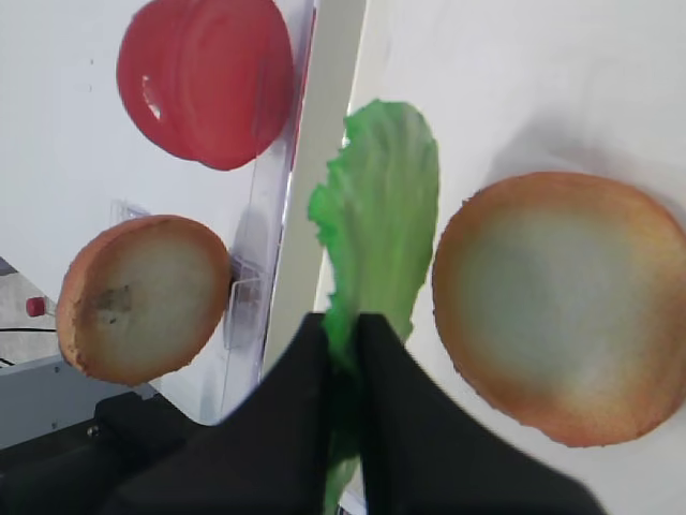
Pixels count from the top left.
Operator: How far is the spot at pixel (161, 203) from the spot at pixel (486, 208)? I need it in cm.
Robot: About 25.1cm.
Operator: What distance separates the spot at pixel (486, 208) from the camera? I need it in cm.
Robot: About 20.3cm.
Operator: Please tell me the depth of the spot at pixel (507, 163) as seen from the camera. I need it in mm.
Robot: About 213mm.
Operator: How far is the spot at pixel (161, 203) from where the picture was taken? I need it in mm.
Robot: About 372mm.
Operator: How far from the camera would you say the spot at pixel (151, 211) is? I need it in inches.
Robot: About 15.0in.
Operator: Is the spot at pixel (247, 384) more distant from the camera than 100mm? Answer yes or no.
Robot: Yes.
